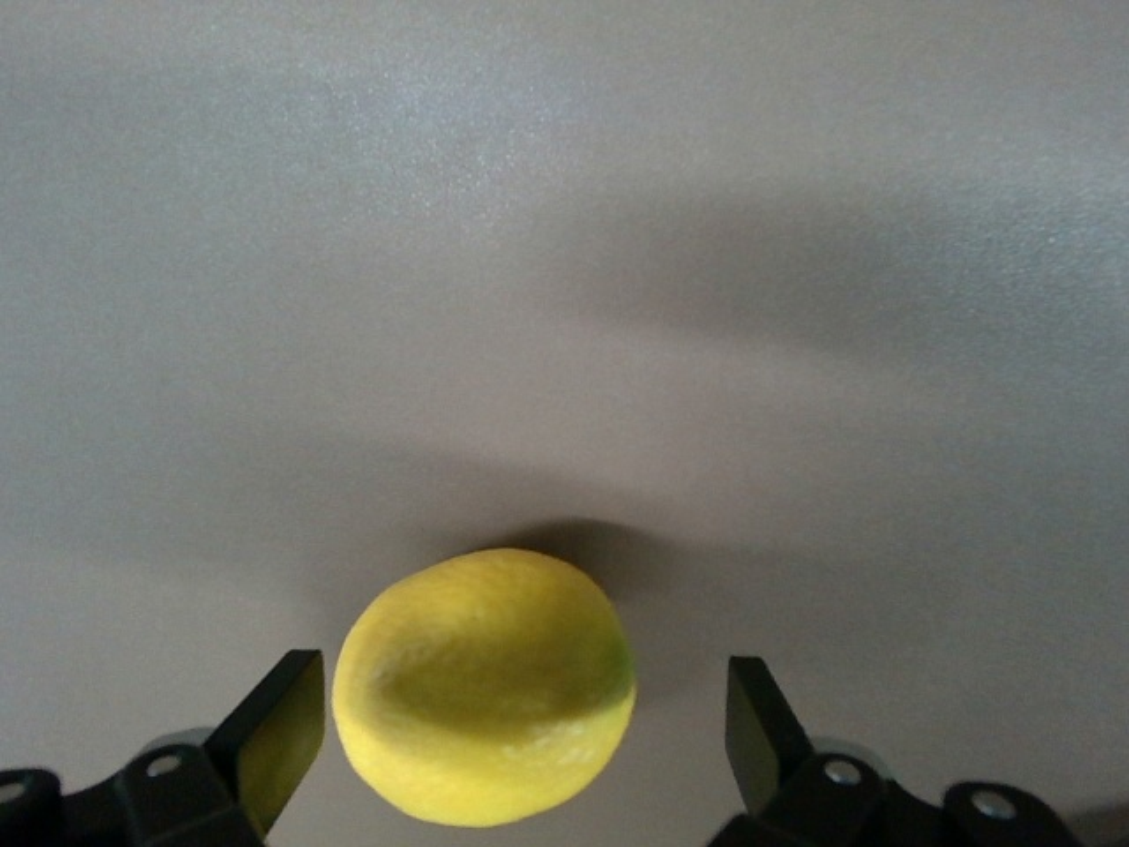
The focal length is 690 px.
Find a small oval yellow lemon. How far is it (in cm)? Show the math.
Position in the image: (485, 685)
Endpoints: (341, 743), (625, 637)
Span in the image = √((625 - 341)² + (743 - 637)²) = 303 px
Real span ≈ 7.0 cm
Depth = focal length × real span / span in the image = 690 × 7.0 / 303 = 15.9 cm
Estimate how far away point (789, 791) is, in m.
0.100
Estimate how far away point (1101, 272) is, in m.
0.155
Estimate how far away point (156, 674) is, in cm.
22.8
